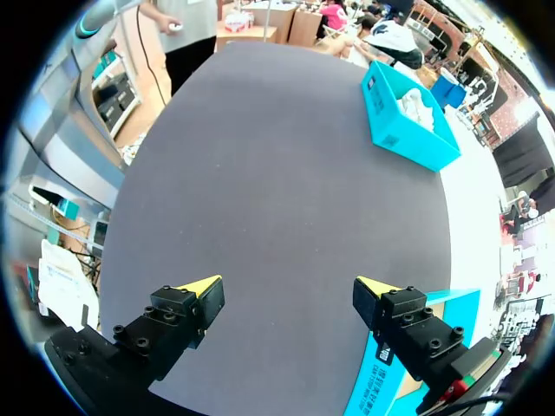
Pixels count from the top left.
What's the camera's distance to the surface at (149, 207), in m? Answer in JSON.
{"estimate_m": 0.313}

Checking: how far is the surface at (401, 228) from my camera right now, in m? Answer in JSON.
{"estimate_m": 0.398}

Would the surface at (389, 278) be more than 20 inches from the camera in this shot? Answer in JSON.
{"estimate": false}

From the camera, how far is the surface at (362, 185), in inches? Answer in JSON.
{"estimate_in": 16.2}

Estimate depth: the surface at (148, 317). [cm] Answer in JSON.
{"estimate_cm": 5.2}

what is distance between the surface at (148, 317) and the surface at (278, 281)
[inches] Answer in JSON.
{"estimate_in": 11.1}

